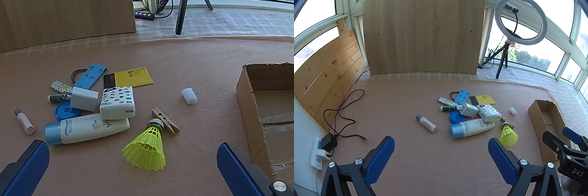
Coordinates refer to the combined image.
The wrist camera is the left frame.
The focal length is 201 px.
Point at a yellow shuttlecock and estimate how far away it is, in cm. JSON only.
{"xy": [146, 146], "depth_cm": 25.6}
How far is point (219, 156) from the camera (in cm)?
9.9
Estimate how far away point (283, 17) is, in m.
0.53
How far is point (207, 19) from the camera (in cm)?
54.2
